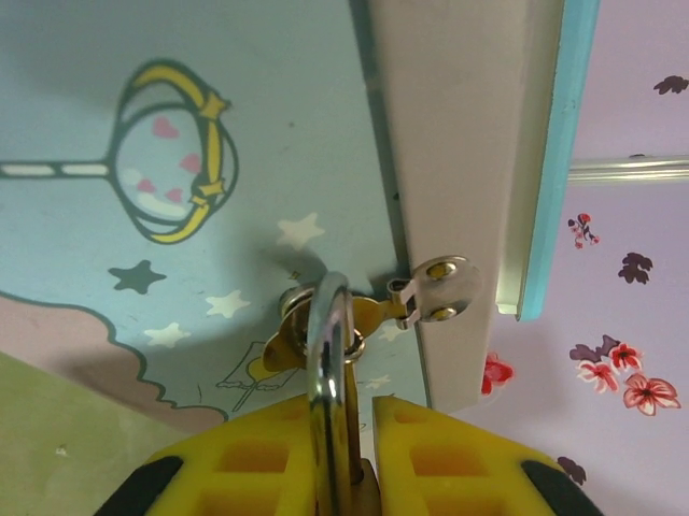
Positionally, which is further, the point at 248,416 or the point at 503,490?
the point at 248,416

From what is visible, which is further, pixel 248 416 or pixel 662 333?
pixel 662 333

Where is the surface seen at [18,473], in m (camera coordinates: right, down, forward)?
(-0.086, 0.057, 0.111)

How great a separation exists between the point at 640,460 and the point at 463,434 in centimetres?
67.1

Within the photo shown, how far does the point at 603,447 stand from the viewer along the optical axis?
583 millimetres

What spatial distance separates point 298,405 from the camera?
0.083 m

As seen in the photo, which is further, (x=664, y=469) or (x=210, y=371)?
(x=664, y=469)

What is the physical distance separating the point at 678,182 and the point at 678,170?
0.022 m

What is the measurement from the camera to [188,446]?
6.7 centimetres

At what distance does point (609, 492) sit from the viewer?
1.833 ft

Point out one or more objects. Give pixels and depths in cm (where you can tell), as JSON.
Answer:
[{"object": "small silvery clasp", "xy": [437, 291]}, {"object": "silvery shackle", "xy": [327, 355], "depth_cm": 5.8}]

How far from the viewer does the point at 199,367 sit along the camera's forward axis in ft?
0.297

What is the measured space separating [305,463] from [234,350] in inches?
1.34

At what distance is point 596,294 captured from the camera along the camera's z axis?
2.231 feet

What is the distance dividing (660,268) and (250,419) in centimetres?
79.7

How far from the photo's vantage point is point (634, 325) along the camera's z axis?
0.647 meters

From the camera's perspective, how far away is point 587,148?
2.411 ft

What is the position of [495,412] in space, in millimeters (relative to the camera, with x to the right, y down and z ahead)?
(228, 233, 633)
